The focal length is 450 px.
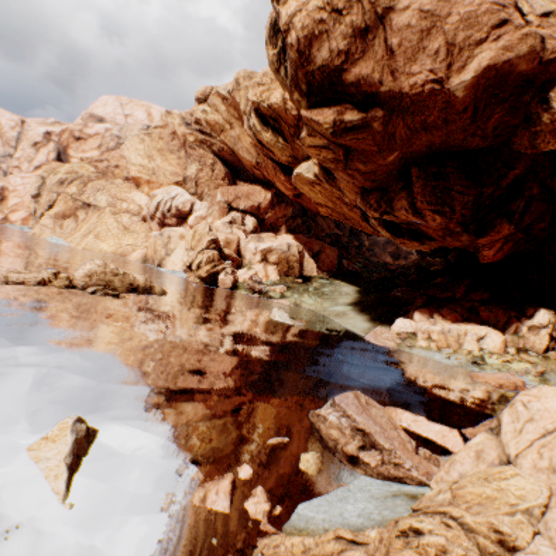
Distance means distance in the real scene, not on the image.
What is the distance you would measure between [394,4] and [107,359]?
103 feet

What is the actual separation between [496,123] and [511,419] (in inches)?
1287

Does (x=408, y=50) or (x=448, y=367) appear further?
(x=448, y=367)

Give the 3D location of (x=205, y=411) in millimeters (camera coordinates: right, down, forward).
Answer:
(-3133, 5687, 19331)

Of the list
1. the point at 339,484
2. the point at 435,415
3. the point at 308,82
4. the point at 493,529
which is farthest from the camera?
the point at 308,82

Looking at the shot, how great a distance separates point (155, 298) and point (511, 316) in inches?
1405

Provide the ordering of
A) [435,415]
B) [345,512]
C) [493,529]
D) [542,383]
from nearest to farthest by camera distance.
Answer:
[493,529] → [345,512] → [435,415] → [542,383]

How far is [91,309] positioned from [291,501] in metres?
24.4

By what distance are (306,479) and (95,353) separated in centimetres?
1380

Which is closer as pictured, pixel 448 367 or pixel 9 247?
pixel 448 367

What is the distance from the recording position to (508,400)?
32.8 m

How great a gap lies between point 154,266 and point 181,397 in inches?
2121

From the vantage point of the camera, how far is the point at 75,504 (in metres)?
11.7

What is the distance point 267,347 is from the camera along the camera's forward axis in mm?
33186

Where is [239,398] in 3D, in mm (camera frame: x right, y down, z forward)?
(-1885, 5752, 21631)

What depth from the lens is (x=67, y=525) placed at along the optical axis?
1085 cm

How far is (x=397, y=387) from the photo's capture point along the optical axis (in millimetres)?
29754

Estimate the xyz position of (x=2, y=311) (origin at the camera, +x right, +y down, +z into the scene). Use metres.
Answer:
(-17.28, 2.06, 28.01)

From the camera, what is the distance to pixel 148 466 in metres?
14.2

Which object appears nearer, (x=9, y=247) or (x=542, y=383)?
(x=542, y=383)

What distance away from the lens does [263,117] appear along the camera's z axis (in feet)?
203

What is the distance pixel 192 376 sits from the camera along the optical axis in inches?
927

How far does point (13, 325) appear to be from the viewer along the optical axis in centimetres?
2559
